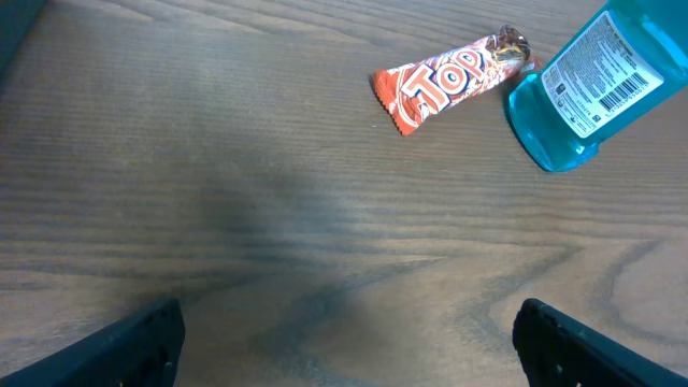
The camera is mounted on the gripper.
Operator: Along the line the hand is pointing, how far ahead of the fingertips does the translucent blue plastic bottle lie?
Robot: Still 14.8 centimeters.
Operator: Tool frame: the translucent blue plastic bottle's up/down offset from the tool axis?
Robot: Should be 4.8 centimeters up.
Operator: Give the lateral move that would center the gripper on the translucent blue plastic bottle.
Robot: Around 16.3 centimeters to the right.
